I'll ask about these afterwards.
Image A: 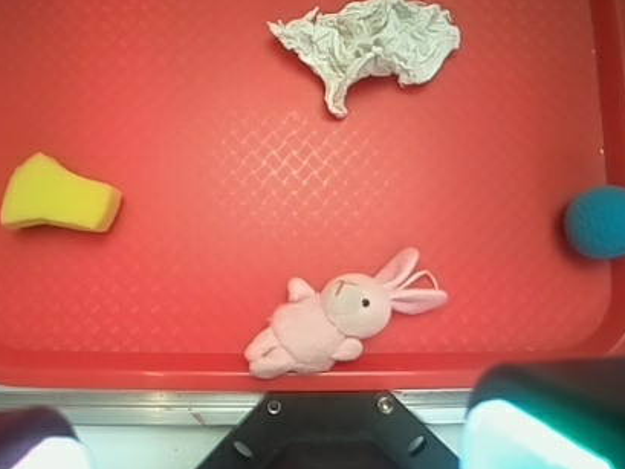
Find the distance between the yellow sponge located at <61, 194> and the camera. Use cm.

~25.2 centimeters.

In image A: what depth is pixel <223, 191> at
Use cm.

~28.8 centimeters.

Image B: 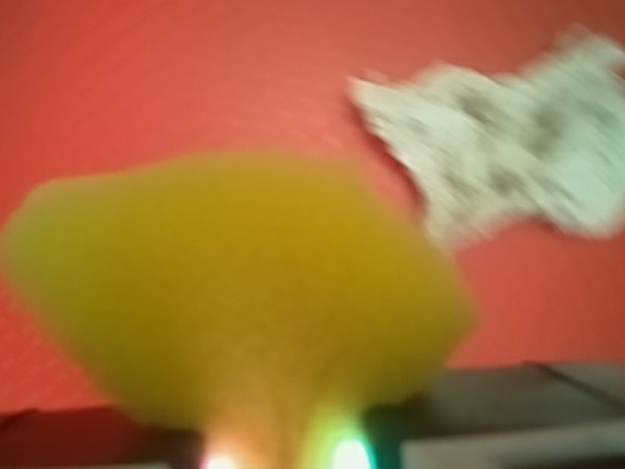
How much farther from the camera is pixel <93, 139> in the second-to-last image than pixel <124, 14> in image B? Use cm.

11.3 centimeters.

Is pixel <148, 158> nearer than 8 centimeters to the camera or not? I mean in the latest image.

No.

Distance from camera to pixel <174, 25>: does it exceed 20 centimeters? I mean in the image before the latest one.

Yes.

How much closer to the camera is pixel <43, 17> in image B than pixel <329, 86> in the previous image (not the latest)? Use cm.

11.2 centimeters.

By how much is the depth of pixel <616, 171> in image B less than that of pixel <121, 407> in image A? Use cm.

11.0 centimeters.

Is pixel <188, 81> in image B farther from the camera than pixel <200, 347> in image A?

No.

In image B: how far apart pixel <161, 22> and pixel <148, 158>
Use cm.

~4.7 centimeters.

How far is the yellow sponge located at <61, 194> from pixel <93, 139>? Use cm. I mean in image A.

~4.8 centimeters.

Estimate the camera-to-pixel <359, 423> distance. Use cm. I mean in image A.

~26.7 centimeters.

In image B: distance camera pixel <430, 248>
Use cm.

~17.7 centimeters.

